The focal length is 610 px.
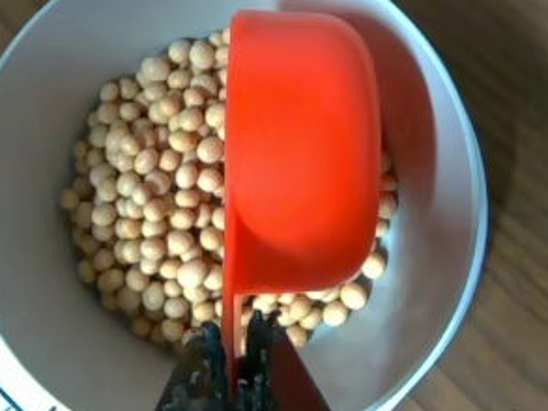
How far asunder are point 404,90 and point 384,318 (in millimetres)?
57

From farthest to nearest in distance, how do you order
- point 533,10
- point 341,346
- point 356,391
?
point 533,10 > point 341,346 > point 356,391

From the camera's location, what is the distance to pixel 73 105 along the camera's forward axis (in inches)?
6.57

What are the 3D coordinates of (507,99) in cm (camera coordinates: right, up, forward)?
(8.0, 3.7, 21.5)

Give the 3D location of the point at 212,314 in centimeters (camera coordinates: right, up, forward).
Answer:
(-1.8, -3.0, 17.1)

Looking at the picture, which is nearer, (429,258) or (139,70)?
(429,258)

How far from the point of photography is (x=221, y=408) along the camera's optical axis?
77mm

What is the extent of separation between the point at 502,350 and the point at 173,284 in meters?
0.117

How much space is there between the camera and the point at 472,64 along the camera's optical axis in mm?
215

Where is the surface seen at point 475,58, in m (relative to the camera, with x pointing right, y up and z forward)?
(0.070, 0.051, 0.215)

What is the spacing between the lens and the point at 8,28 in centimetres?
22.7

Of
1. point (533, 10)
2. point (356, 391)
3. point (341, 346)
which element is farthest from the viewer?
point (533, 10)

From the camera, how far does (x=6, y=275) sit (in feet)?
0.483

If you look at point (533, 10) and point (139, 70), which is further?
point (533, 10)

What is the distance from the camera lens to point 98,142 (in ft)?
0.568

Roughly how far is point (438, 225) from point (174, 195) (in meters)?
0.070

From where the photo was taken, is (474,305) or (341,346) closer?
(341,346)

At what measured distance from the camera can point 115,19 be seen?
153mm

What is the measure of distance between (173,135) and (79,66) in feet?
0.104

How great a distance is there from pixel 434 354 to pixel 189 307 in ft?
0.229

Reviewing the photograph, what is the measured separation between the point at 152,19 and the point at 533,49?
5.27 inches

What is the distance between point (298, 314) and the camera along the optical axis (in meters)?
0.170

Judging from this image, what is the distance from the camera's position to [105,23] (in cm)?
15.2
